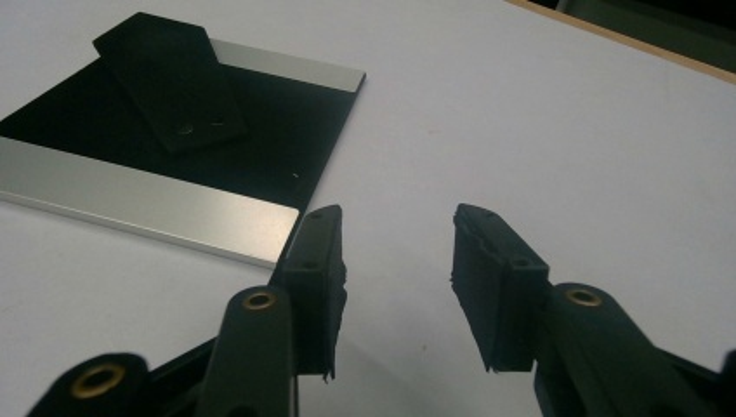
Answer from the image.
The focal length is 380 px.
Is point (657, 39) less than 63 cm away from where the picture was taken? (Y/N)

N

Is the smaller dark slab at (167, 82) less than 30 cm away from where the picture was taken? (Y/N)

Y

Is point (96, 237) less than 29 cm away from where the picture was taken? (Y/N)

Y

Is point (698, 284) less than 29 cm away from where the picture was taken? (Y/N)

Y

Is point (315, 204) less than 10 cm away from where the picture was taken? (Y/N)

N

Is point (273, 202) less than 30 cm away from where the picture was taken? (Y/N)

Y

